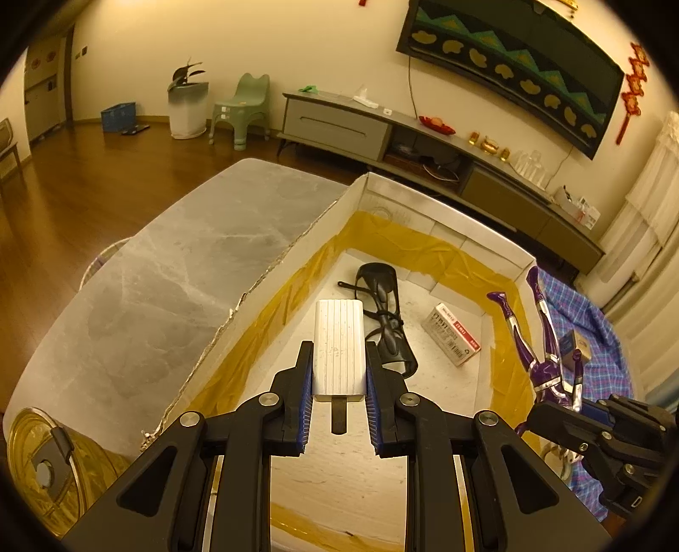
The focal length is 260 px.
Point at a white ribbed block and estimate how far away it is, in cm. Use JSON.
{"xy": [338, 336], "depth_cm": 10.5}
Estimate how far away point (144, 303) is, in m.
0.239
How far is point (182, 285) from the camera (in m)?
0.267
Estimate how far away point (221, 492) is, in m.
0.041
